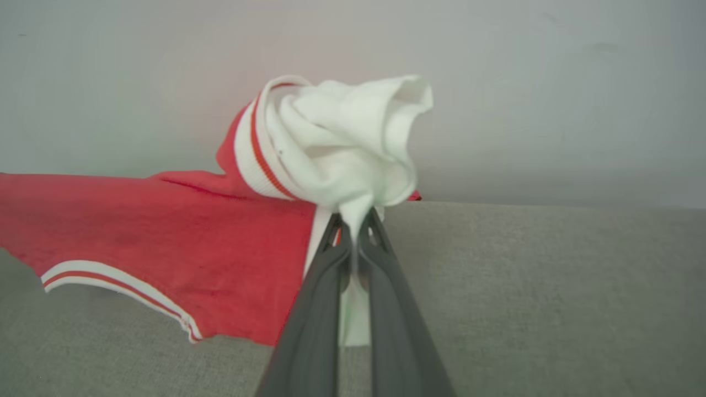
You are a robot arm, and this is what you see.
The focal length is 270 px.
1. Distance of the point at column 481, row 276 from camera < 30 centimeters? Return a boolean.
True
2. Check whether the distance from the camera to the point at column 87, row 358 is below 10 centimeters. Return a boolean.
False
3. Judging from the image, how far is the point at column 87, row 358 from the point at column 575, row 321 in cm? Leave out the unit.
32.8
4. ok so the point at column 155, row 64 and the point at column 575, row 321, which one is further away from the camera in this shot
point at column 155, row 64
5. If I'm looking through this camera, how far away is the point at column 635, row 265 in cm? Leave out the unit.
18.2
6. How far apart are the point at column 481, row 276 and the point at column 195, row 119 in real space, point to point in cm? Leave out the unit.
37.8
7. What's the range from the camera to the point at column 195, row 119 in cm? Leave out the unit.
35.5
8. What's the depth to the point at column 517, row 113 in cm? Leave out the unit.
29.2
